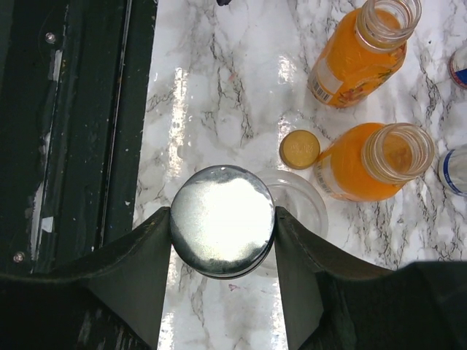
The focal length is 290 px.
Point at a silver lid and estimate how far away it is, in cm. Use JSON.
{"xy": [222, 208], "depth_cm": 13.3}
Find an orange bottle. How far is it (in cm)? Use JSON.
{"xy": [363, 52], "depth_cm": 21.5}
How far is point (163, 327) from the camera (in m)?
0.286
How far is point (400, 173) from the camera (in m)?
0.182
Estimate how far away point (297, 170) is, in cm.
29.8
